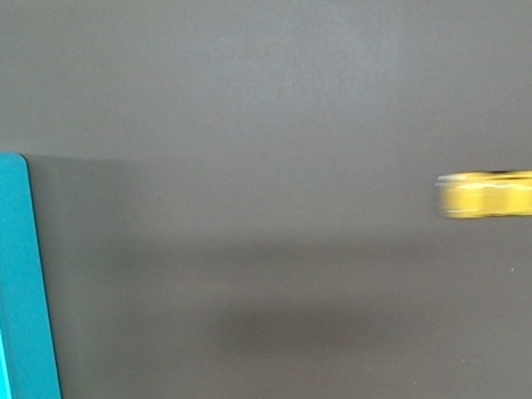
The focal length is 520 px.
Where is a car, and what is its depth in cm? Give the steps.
Position in the image: (502, 192)
Edges: (501, 172), (503, 217)
Apparent span = sqrt((503 - 501)^2 + (217 - 172)^2) = 45 px
Actual span: about 4.7 cm
Distance from the camera = focal length * actual span / apparent span = 520 * 4.7 / 45 = 54.3 cm
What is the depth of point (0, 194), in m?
0.471
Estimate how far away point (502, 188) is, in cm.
53.3
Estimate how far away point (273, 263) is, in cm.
54.4
